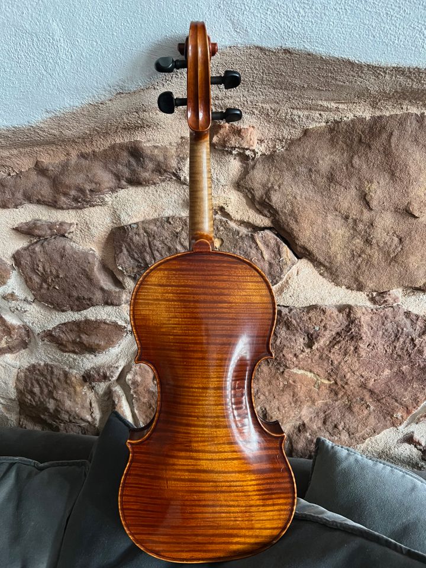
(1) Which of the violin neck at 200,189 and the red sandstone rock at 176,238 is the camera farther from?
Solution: the red sandstone rock
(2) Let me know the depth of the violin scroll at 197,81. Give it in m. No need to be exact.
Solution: 0.69 m
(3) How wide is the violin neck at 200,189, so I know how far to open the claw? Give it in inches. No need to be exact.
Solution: 1 in
